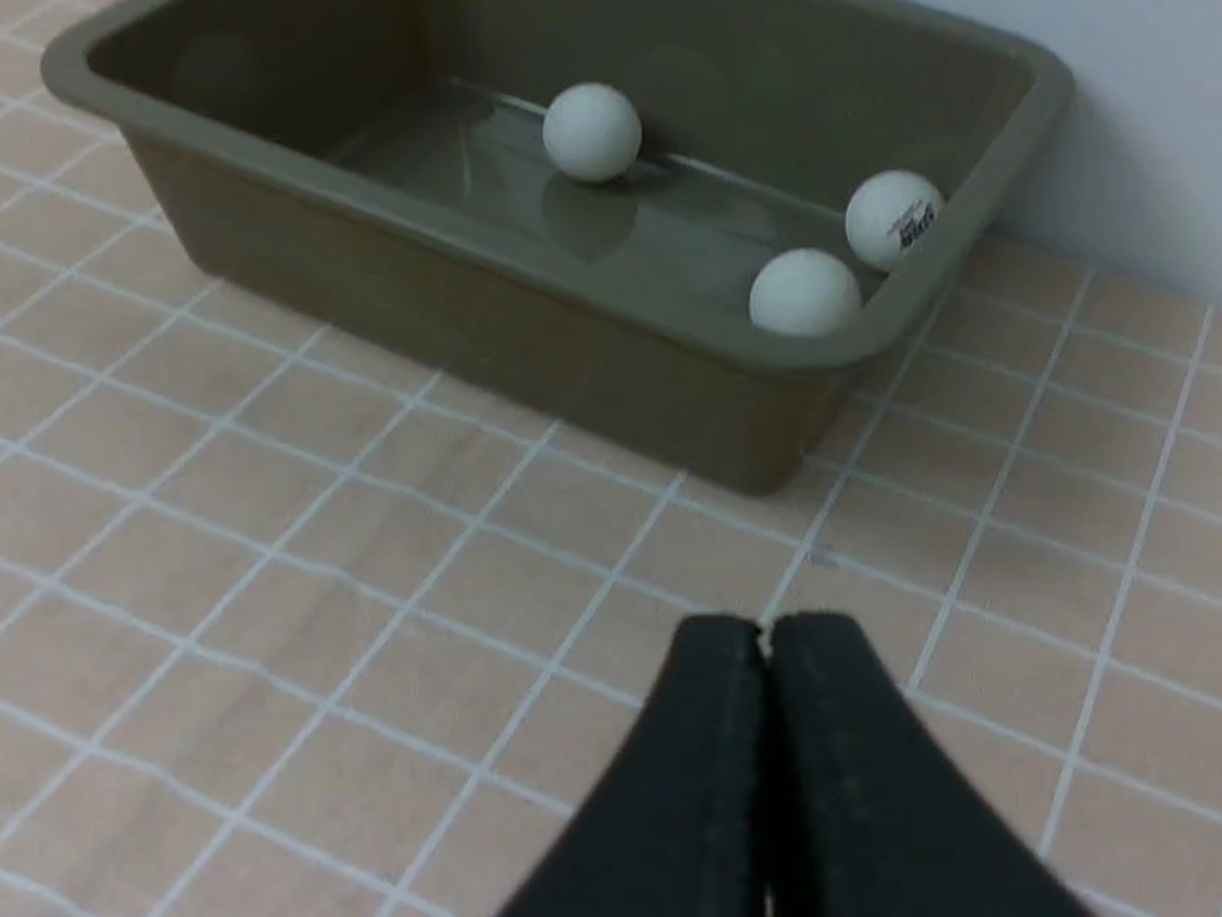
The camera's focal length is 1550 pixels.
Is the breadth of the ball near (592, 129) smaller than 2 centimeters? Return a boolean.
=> false
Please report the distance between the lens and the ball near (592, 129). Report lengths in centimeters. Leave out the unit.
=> 61.7
